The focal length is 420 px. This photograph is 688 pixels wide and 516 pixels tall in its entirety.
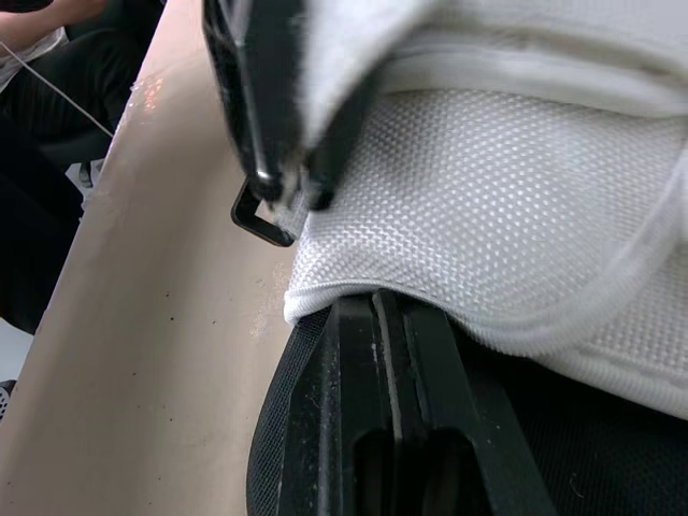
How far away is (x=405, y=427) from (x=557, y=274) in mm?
33

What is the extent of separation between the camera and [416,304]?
69mm

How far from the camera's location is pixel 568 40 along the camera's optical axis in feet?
0.20

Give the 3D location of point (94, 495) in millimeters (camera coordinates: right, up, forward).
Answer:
(-71, -68, 119)

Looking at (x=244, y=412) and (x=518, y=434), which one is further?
(x=244, y=412)

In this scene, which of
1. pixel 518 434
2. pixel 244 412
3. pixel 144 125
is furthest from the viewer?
pixel 144 125

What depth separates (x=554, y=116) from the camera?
68 mm

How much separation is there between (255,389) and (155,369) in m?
0.04

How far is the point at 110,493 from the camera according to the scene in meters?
0.12

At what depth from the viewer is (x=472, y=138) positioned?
0.224 ft

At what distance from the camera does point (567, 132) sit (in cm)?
6.8

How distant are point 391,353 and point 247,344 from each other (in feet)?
0.27

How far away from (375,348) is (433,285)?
0.046 feet

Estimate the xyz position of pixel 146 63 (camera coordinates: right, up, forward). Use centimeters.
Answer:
(-14.3, 14.0, 30.2)

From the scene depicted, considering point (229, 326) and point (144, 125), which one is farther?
point (144, 125)

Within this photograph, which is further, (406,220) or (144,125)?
(144,125)

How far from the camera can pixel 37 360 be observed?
15.7cm

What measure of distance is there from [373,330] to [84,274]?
16.3 cm

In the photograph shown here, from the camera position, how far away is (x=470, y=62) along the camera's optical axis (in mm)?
66

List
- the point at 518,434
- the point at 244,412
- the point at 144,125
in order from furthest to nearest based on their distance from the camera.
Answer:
the point at 144,125, the point at 244,412, the point at 518,434

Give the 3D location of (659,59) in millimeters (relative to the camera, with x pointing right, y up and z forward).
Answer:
(47, 30, 63)

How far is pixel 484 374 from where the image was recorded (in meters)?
0.06

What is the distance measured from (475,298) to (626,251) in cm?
2.5
